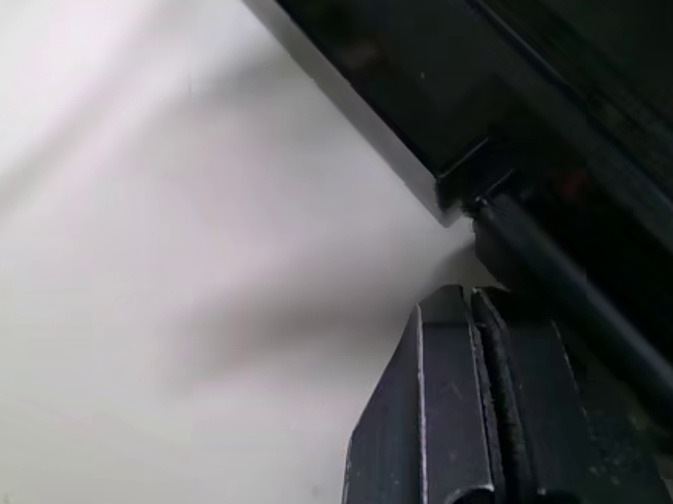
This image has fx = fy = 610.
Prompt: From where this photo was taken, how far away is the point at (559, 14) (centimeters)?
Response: 7.6 cm.

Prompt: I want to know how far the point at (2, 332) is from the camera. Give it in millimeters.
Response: 120 mm.

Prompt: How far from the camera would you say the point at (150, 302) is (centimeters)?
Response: 11.5 cm.

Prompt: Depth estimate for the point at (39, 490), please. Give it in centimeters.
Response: 11.1 cm.

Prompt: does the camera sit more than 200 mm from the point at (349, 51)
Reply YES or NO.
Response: NO.

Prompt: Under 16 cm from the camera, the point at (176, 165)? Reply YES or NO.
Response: YES.

